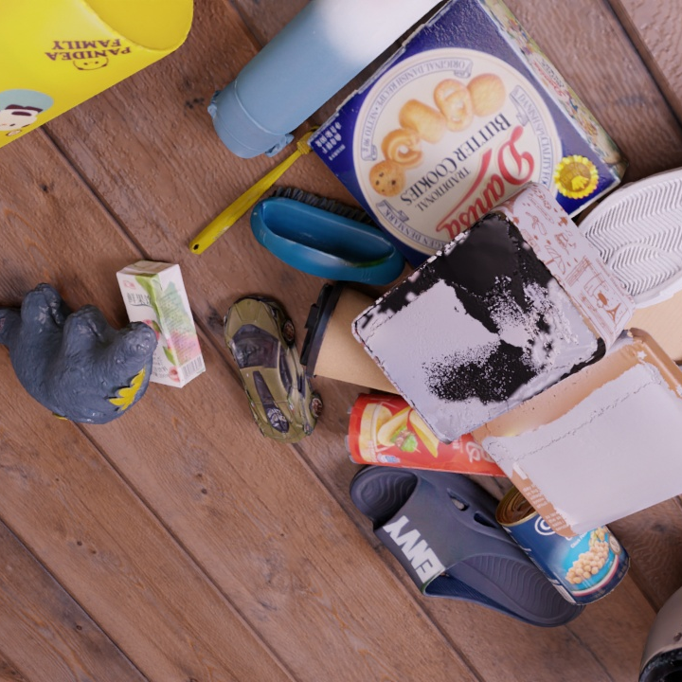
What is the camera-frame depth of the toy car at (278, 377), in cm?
86.0
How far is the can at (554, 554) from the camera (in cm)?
81.2
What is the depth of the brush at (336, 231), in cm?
74.5
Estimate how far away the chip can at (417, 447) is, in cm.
79.7
